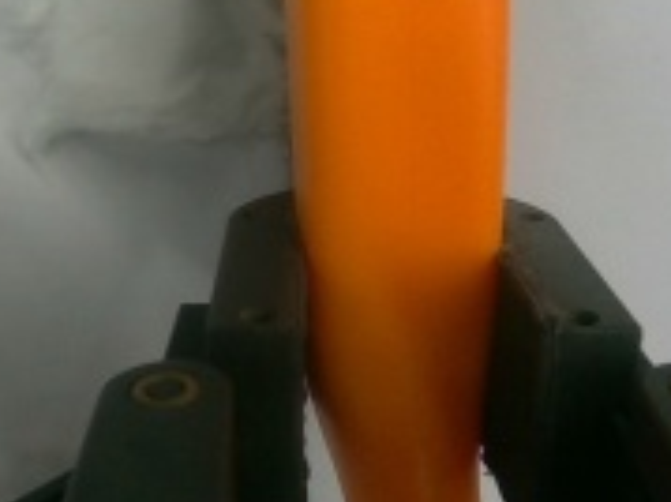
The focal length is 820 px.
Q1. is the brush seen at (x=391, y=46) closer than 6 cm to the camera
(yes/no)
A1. no

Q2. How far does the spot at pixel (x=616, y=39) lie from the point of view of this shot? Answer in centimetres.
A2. 17.2 cm

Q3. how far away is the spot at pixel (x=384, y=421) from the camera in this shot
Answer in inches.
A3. 3.6 in

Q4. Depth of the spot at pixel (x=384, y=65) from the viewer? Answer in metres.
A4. 0.083 m

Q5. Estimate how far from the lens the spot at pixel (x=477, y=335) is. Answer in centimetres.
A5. 9.1 cm

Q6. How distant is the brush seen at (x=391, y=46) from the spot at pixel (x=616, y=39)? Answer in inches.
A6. 4.2 in

